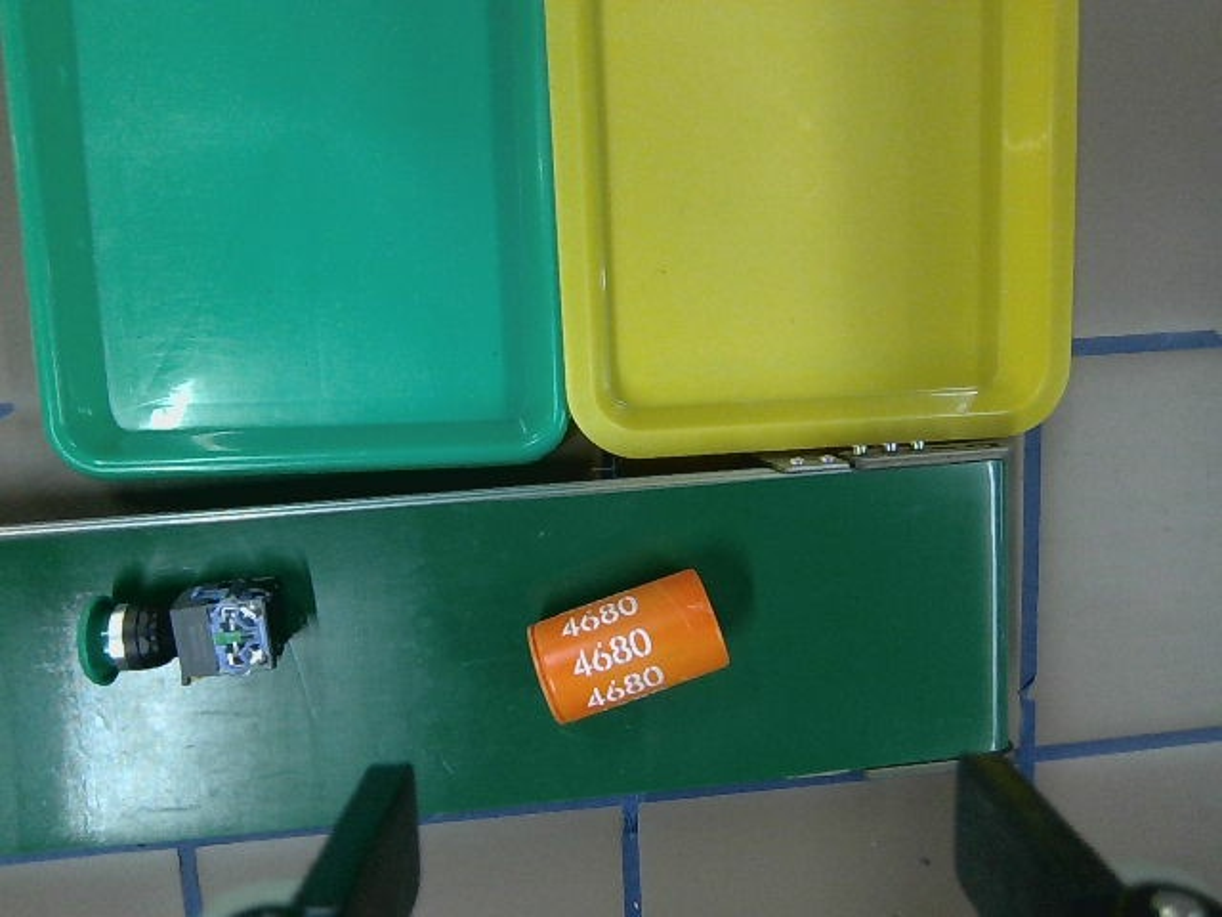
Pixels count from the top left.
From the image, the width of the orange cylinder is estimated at 4.7cm.
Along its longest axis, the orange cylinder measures 8.1cm.
